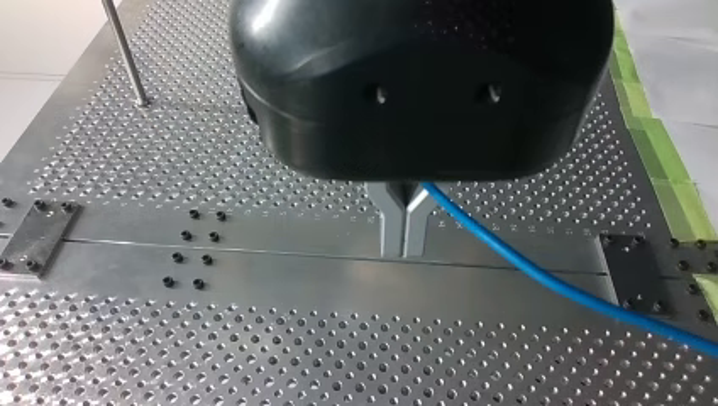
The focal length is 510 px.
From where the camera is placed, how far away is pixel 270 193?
60.0 cm

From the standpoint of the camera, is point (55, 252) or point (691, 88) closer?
point (55, 252)

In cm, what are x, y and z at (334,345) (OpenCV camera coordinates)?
(-2.8, 11.8, 47.7)

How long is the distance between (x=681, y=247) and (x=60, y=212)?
680mm

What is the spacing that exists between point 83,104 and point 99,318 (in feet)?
1.154

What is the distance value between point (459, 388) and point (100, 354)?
32.4 centimetres

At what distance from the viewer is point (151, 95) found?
715 mm

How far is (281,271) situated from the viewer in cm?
53.0

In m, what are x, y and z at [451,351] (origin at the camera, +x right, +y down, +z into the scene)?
(0.080, 0.123, 0.479)

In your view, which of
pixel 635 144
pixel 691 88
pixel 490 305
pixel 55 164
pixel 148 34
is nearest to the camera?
pixel 490 305

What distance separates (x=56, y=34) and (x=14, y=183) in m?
1.375

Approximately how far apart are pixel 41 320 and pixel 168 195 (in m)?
0.182

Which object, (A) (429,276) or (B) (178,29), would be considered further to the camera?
(B) (178,29)

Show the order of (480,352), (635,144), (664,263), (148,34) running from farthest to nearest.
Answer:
(148,34)
(635,144)
(664,263)
(480,352)

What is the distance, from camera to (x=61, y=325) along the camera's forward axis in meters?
0.486

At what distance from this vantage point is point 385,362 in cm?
46.8

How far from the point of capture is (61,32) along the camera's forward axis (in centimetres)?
169.0

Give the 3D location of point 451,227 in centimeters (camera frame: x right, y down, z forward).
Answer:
(9.6, 1.0, 57.3)

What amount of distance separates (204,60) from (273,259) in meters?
0.395

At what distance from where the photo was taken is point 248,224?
570mm

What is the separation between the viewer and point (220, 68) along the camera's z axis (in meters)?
0.760

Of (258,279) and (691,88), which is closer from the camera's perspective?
(258,279)

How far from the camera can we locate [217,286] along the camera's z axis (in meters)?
0.516
